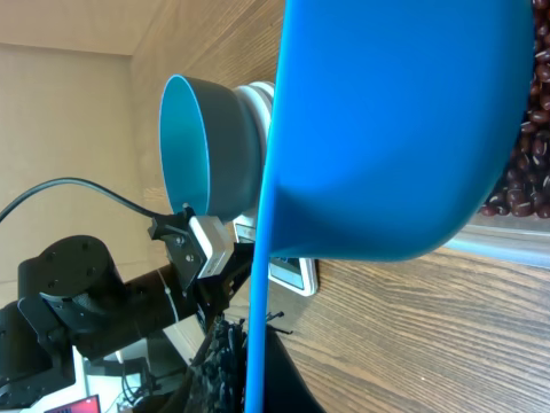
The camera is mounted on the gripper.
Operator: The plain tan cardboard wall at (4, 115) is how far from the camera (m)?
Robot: Close to 0.920 m.
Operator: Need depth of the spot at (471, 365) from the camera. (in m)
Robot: 0.244 m from the camera.
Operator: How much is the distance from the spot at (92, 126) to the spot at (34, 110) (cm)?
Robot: My estimate is 14.9 cm.
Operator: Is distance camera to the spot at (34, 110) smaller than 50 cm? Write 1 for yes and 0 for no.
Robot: 0
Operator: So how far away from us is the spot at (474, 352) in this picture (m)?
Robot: Around 0.241 m.
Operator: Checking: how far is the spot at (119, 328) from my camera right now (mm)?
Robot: The camera is 320 mm from the spot at (119, 328).
